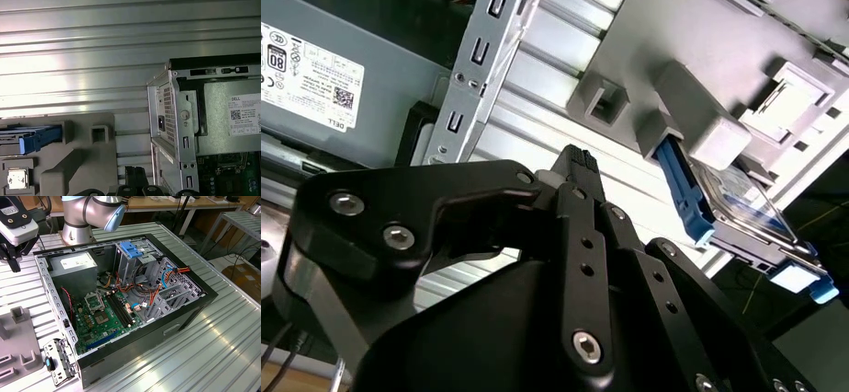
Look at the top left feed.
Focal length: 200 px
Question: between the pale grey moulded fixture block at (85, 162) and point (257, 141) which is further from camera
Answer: The pale grey moulded fixture block at (85, 162) lies farther out.

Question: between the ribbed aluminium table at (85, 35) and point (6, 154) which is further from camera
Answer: The ribbed aluminium table at (85, 35) lies farther out.

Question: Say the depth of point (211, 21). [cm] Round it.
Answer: Its depth is about 38 cm.

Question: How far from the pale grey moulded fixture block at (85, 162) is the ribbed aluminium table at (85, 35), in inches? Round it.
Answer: I'd say 9 in.

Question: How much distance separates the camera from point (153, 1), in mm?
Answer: It's about 379 mm away.

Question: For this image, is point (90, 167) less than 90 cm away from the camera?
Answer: yes

